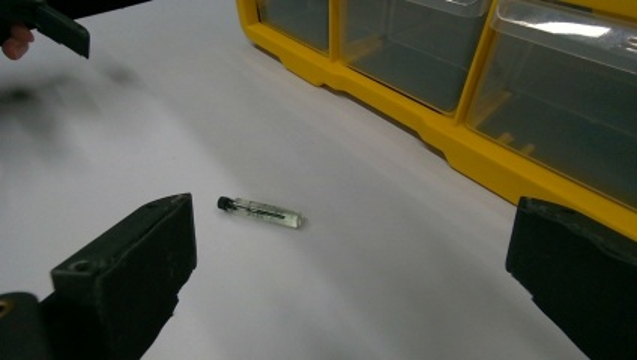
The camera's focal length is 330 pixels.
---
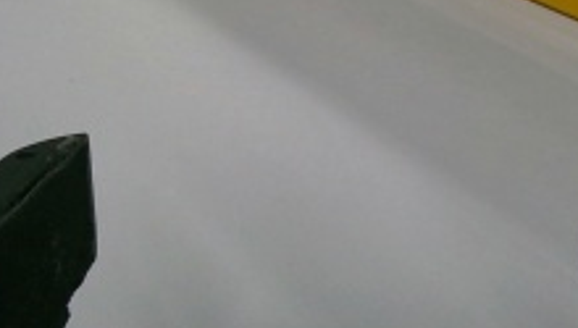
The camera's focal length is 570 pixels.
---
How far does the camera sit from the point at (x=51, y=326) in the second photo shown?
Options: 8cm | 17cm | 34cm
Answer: 8cm
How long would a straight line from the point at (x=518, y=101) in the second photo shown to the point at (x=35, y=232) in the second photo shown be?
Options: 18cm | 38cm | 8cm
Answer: 18cm
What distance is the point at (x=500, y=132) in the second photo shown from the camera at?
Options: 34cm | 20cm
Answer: 20cm
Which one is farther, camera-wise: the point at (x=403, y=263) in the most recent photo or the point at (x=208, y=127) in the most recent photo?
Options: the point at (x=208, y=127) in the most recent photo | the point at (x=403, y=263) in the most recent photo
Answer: the point at (x=208, y=127) in the most recent photo
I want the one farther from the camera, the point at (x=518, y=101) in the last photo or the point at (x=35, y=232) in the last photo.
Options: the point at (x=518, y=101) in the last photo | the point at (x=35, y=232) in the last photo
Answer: the point at (x=518, y=101) in the last photo
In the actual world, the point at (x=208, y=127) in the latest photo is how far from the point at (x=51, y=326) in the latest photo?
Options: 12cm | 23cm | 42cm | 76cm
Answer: 12cm
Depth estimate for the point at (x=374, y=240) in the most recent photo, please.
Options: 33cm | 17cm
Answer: 17cm
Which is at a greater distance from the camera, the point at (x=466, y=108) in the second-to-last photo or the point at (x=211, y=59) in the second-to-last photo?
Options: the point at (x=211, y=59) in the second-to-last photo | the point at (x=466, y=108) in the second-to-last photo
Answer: the point at (x=211, y=59) in the second-to-last photo
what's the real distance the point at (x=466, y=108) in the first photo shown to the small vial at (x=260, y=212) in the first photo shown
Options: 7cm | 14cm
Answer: 14cm
